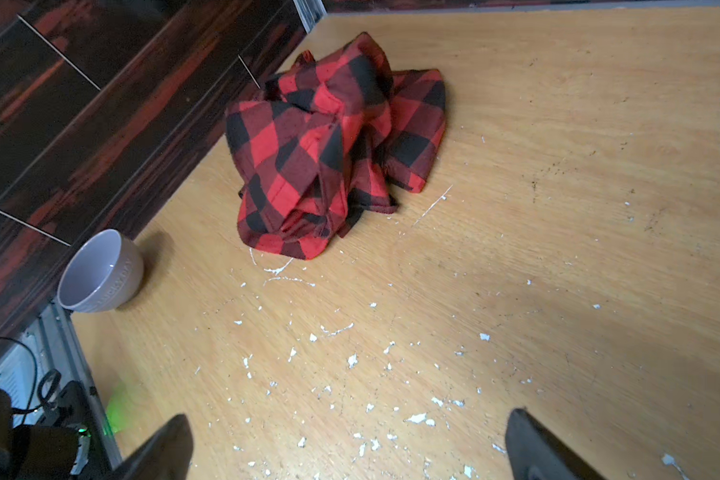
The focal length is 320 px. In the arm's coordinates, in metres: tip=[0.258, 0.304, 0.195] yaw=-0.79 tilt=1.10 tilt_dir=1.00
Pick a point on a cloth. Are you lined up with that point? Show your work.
Cloth: pixel (344, 126)
Spot straight below the gripper: (439, 453)
Gap right in the picture ≈ -0.022 m
Gap up in the picture ≈ 0.220 m
Picture right, in the arm's axes = (cos(yaw), sin(yaw)) = (cos(-0.79), sin(-0.79)) = (0.704, -0.710)
Picture up, in the arm's axes = (-sin(yaw), cos(yaw)) = (0.710, 0.704)
Move = gap right * picture right + gap up * picture up = -0.022 * (0.704, -0.710) + 0.220 * (0.710, 0.704) = (0.141, 0.170) m
Goal = tip + move = (0.258, 0.304) + (0.141, 0.170) = (0.399, 0.474) m
Distance to move = sqrt(0.141^2 + 0.170^2) = 0.221 m
Lined up (within 0.02 m)? 0.221 >= 0.02, so no
